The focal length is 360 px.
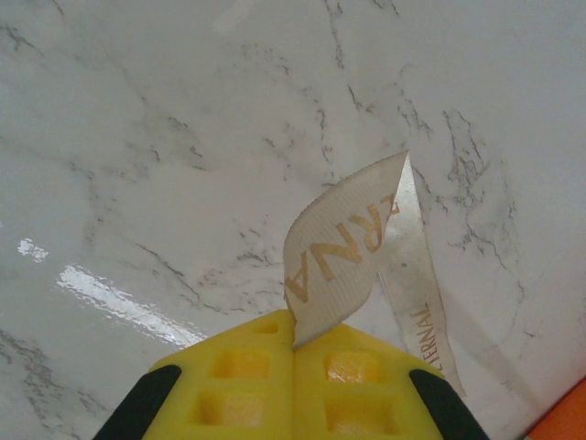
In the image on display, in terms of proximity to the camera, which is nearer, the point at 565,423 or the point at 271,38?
the point at 271,38

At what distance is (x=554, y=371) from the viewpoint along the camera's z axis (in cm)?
25.1

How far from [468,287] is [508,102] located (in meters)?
0.09

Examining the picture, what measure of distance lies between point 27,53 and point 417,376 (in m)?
0.12

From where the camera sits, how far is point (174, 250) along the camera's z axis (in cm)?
12.5

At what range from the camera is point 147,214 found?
0.12 meters

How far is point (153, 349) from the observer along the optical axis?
13.8 centimetres

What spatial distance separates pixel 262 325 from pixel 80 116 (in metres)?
0.08

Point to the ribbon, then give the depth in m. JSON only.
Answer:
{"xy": [334, 257], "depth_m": 0.075}

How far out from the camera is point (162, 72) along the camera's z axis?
103 mm

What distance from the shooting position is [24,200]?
104 millimetres

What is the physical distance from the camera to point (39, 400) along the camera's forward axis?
130 millimetres

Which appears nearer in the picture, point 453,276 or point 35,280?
point 35,280

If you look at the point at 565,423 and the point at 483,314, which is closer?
the point at 483,314

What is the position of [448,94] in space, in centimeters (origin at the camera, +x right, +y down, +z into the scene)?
(6.0, -4.7, 13.6)

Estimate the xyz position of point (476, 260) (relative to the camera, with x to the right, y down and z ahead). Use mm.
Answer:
(92, 21, 178)

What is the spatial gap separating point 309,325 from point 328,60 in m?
0.09

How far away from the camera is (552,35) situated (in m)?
0.14
